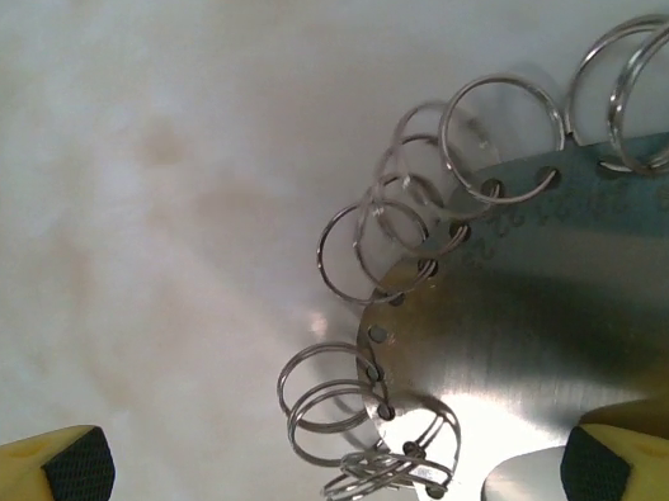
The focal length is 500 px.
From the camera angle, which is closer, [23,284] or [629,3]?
[629,3]

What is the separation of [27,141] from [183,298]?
0.080 metres

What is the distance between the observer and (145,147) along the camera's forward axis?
0.449 ft

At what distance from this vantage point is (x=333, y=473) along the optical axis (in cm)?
12.0

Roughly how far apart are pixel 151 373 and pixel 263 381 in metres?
0.041

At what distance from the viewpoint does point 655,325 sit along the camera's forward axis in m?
0.082

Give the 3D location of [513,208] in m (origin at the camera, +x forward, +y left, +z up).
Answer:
(0.092, -0.033, 0.008)

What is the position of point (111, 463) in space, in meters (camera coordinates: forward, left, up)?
(0.094, 0.043, -0.041)

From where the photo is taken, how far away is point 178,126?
0.130 meters

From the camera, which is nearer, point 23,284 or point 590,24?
point 590,24

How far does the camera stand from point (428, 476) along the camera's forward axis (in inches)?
4.22

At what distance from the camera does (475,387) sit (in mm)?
99

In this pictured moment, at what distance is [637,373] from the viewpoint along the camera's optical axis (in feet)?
0.278

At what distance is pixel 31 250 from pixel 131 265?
1.93 inches

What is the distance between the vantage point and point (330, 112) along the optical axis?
0.360ft

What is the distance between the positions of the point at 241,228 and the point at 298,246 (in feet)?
0.056

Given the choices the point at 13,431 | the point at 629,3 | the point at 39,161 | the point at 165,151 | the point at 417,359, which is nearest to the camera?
the point at 629,3

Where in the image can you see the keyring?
(461, 187)
